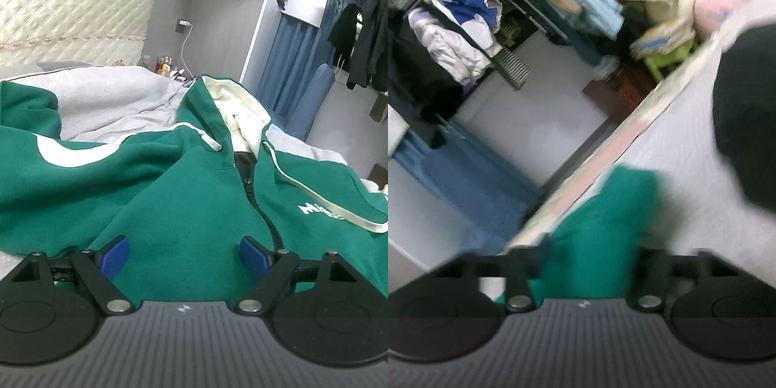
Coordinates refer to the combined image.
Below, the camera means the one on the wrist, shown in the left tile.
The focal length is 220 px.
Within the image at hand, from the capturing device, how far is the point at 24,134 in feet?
0.55

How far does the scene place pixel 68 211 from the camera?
179mm

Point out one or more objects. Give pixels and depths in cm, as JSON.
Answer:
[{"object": "padded cream quilted headboard", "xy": [37, 29], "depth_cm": 40.8}]

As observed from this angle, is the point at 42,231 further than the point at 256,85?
No

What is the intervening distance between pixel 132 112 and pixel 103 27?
1.689 feet

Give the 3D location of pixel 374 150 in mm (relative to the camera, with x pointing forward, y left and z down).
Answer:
(1692, -1855, -421)

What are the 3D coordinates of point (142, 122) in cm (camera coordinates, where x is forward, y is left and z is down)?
(46.2, 11.3, -15.6)

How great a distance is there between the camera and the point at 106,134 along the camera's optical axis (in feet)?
1.26

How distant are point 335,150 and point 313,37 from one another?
1124 mm

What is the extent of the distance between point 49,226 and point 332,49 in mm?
2111

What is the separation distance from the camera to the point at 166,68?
1012 mm

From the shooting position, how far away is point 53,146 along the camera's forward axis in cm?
19.9

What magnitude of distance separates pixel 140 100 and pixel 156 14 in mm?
780

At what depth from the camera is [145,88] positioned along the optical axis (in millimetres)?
505

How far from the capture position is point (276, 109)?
186.8 centimetres

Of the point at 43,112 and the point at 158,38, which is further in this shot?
the point at 158,38

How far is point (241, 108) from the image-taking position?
53.5 cm

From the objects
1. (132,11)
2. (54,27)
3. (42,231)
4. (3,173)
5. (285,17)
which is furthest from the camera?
(285,17)
